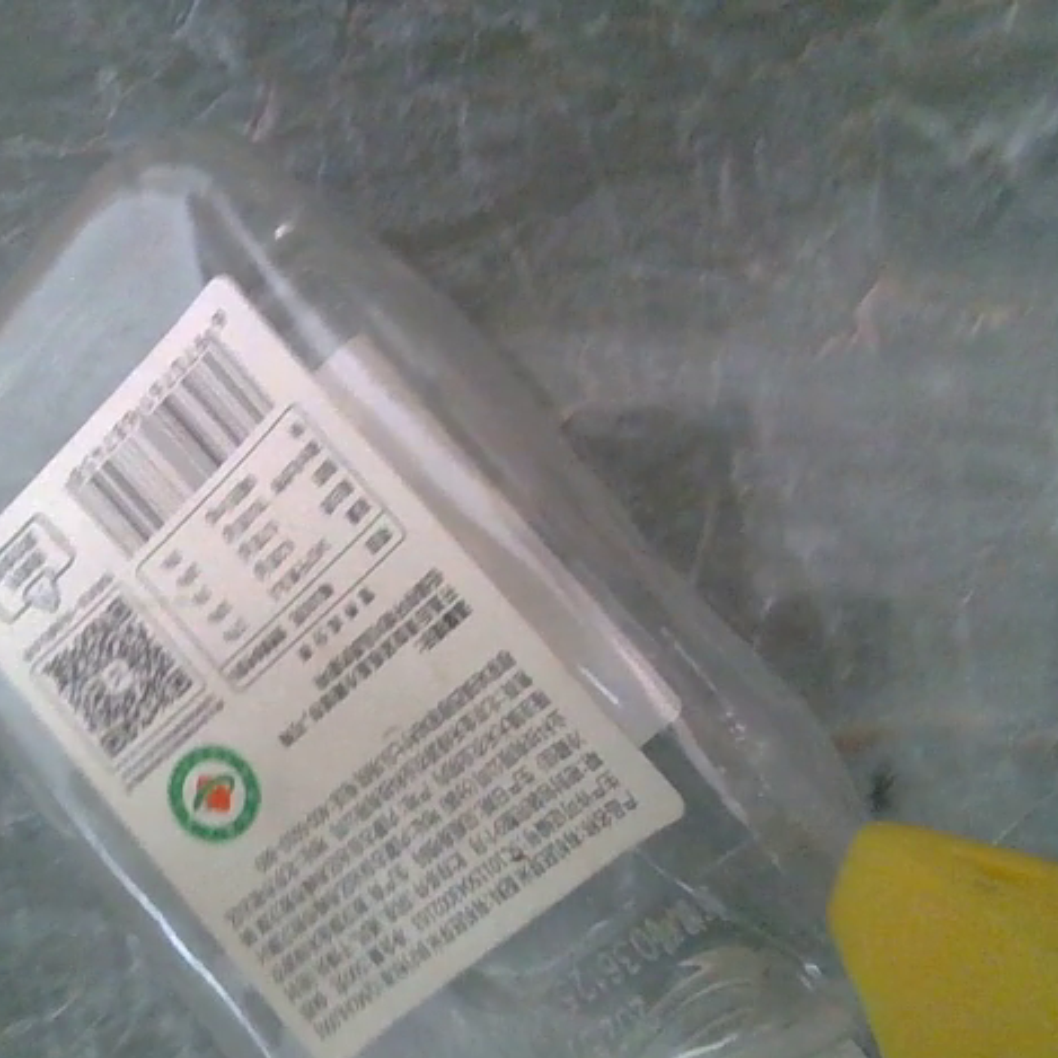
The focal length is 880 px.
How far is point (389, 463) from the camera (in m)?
0.105
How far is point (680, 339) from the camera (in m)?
0.144
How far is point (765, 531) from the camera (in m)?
0.142
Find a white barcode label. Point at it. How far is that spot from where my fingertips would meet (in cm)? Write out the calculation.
Where the fingertips would meet: at (405, 865), depth ≈ 9.3 cm
White barcode label: at (371, 777), depth ≈ 10.7 cm
Forward = object depth − fingertip depth = 10.7 − 9.3 = 1.4 cm
Right of the fingertips ≈ -0.4 cm
Down from the fingertips ≈ -0.6 cm
Distance = √(forward² + right² + down²) = √(1.4² + (-0.4)² + (-0.6)²) = 1.6 cm
